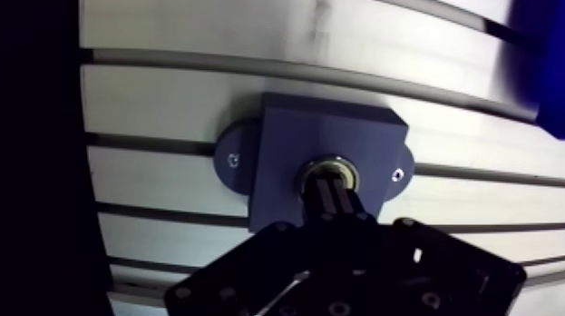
1. How much distance separates the camera from the slotted table @ (174, 75)? Reply in plain English.
Relative to the camera, the slotted table @ (174, 75) sits at a depth of 6.7 inches.
2. Which one is farther, camera-wise: pixel (180, 14) or pixel (422, 117)? Reply in plain English.
Out of pixel (180, 14) and pixel (422, 117), the one further from the camera is pixel (422, 117).
3. Please report the distance between the lens and pixel (295, 192). Reply in plain English.
From the lens, pixel (295, 192) is about 7.2 inches away.
4. how far away is the metal bearing @ (331, 161) from the camera in this shot
Reply in plain English.
The metal bearing @ (331, 161) appears at a camera distance of 6.9 inches.
5. The grey-blue housing @ (283, 149) is how far from the camera? Reply in plain English.
The distance between the lens and the grey-blue housing @ (283, 149) is 6.8 inches.
